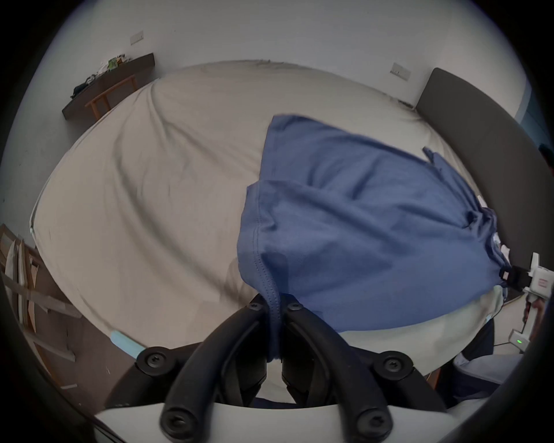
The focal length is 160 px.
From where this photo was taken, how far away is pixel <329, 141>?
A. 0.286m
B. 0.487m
A
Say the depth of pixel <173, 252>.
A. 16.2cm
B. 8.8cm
A
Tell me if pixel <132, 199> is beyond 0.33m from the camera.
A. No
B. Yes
A
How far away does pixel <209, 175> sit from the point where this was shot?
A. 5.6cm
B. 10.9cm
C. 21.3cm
C
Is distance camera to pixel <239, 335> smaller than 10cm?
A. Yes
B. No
A
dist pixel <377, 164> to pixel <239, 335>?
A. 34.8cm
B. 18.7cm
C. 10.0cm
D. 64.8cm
A
